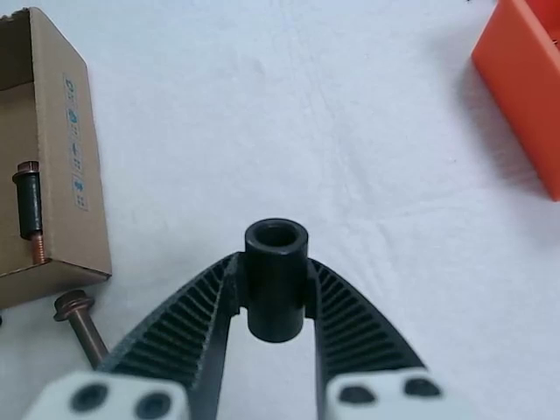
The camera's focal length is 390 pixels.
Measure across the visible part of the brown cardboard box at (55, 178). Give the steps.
True span ≈ 15.6 cm
Edge pixels: (55, 27), (55, 292)
Span in the image = 292 − 27 = 265 px
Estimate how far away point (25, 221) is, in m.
0.222
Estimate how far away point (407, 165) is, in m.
0.225
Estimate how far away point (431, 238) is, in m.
0.211
